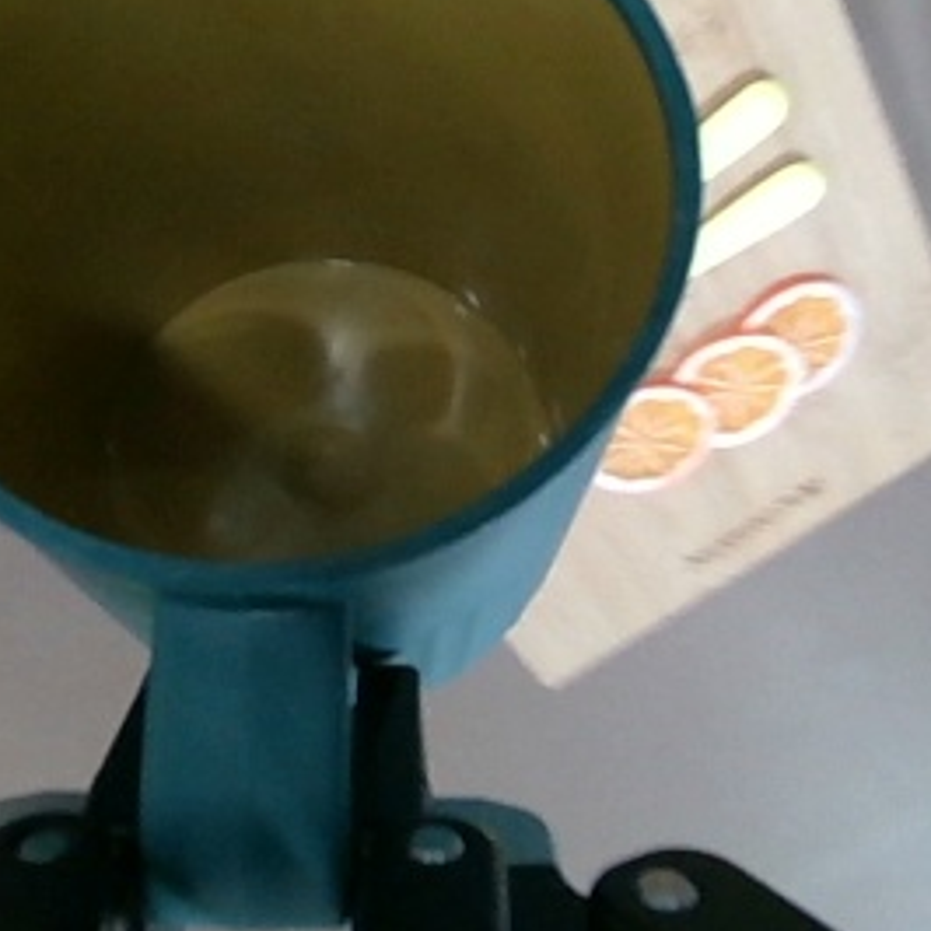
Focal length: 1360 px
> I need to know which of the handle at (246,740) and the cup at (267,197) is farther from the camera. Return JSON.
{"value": "cup"}
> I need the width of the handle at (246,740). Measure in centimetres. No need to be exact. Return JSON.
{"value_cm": 2}
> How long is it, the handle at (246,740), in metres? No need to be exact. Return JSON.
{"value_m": 0.03}
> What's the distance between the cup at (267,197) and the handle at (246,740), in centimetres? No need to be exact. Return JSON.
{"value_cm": 9}
